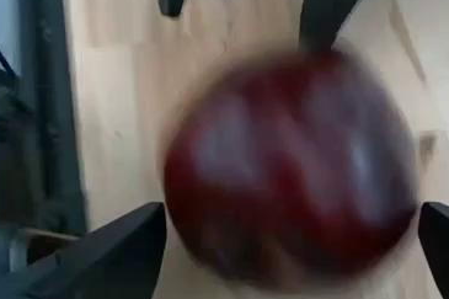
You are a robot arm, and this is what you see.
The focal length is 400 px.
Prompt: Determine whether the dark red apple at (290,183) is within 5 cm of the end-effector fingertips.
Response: yes

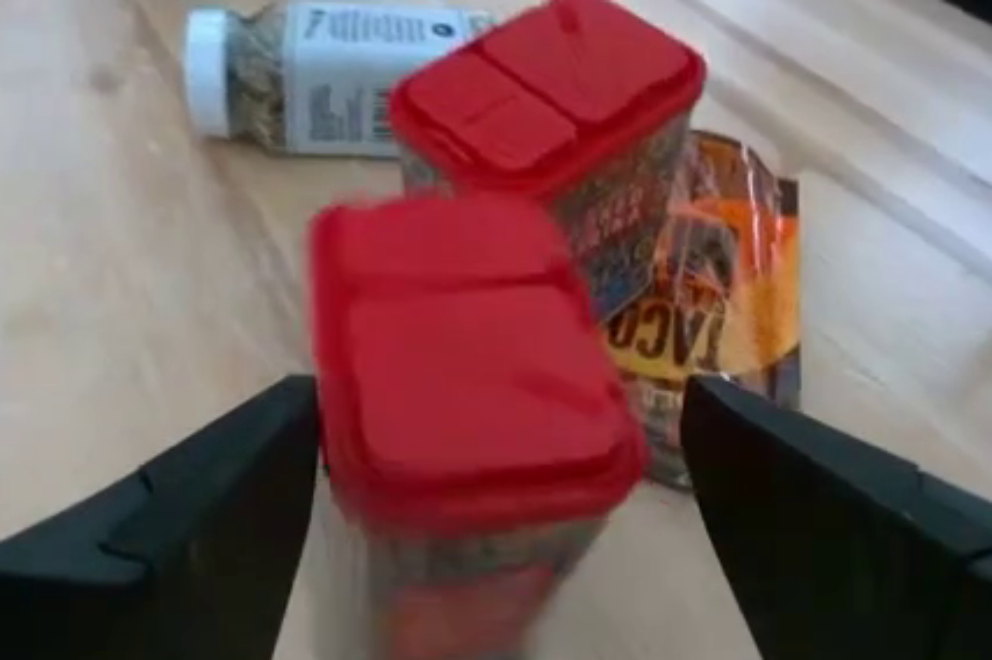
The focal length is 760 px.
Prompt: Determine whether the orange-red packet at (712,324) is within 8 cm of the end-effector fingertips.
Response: no

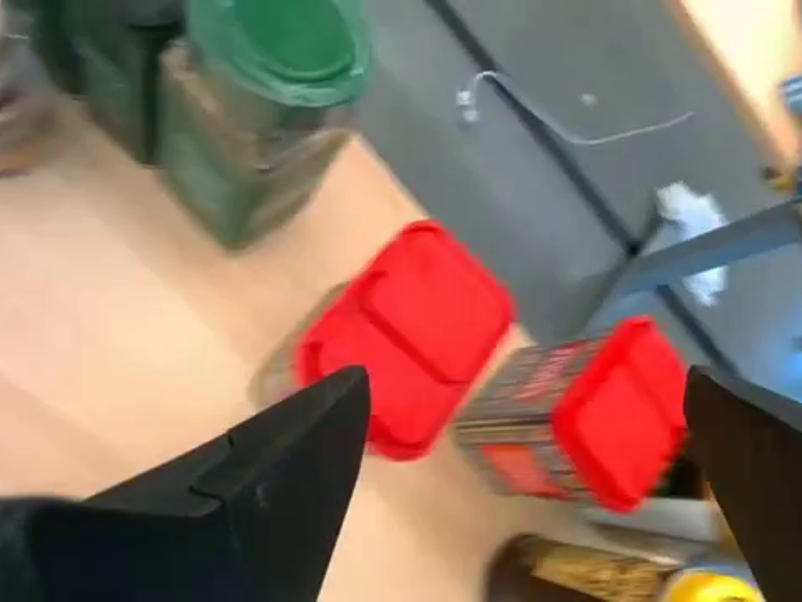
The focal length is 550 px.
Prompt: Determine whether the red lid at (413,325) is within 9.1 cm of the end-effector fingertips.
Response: yes

